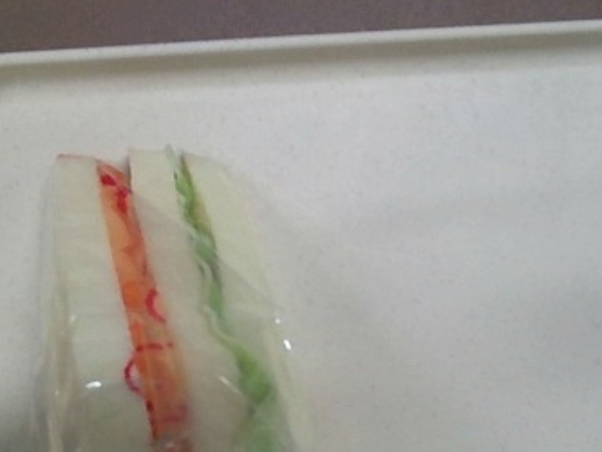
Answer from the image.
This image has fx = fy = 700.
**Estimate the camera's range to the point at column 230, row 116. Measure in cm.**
Approximately 21.1 centimetres.

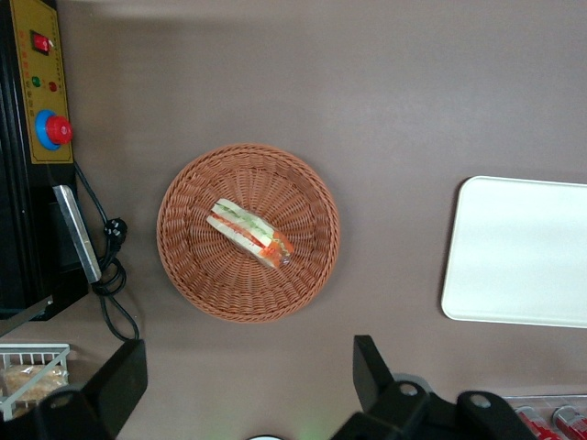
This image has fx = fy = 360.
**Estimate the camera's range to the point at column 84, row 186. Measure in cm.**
Approximately 59.9 centimetres.

